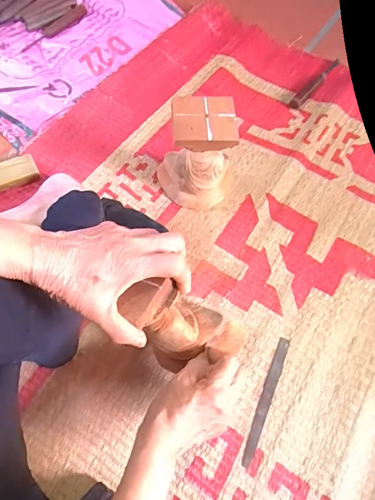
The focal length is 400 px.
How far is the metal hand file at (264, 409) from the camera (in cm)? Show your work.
Edges: (286, 338), (243, 466)
True span ≈ 16.9 cm
Span in pixels = sqrt((286 - 243)^2 + (466 - 338)^2) = 135 px
Depth = focal length * true span / span in pixels = 400 * 16.9 / 135 = 50.1 cm
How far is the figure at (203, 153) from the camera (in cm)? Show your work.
Edges: (210, 96), (187, 208)
True span ≈ 16.0 cm
Span in pixels = sqrt((210 - 187)^2 + (208 - 96)^2) = 114 px
Depth = focal length * true span / span in pixels = 400 * 16.0 / 114 = 56.1 cm
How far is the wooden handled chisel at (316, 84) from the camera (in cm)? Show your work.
Edges: (338, 59), (290, 108)
True span ≈ 12.9 cm
Span in pixels = sqrt((338 - 290)^2 + (108 - 59)^2) = 69 px
Depth = focal length * true span / span in pixels = 400 * 12.9 / 69 = 74.8 cm
